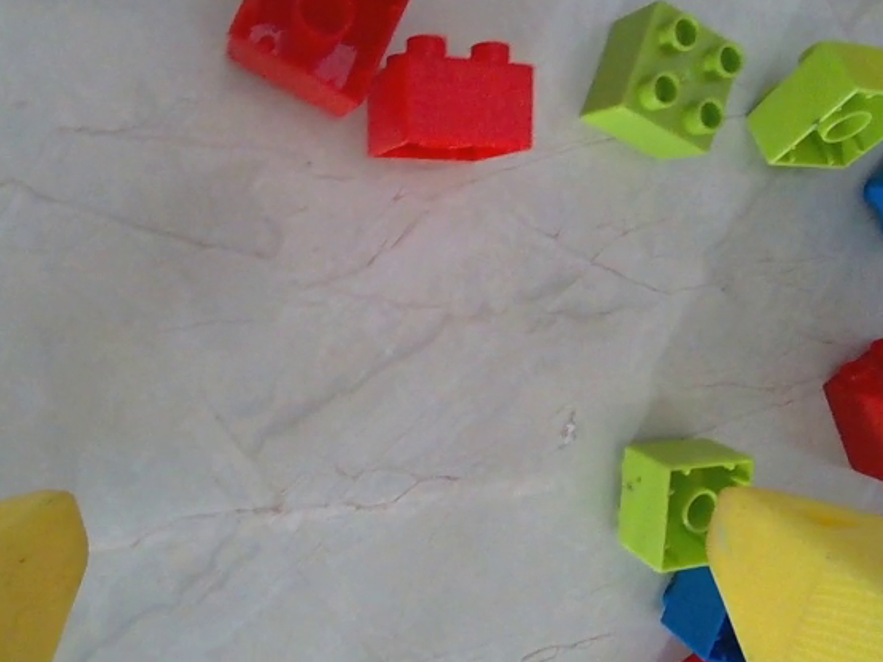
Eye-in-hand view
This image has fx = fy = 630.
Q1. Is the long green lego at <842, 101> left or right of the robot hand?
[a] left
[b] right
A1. [b]

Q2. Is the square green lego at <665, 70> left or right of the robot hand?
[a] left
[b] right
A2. [b]

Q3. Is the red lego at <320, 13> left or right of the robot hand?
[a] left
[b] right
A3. [a]

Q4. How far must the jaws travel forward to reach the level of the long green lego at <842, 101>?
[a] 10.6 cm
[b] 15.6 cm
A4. [a]

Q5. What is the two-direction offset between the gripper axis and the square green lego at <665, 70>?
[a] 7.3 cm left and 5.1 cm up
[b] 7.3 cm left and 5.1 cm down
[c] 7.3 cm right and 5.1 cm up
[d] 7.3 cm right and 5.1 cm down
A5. [c]

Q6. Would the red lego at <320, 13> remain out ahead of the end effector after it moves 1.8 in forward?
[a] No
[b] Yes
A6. [b]

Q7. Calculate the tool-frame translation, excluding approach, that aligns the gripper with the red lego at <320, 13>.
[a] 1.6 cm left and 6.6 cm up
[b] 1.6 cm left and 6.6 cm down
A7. [a]

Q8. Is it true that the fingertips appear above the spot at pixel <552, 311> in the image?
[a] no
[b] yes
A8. [a]

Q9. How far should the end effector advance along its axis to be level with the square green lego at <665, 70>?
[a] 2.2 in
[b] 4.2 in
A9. [b]

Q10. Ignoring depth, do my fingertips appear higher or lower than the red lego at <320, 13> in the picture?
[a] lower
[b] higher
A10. [a]

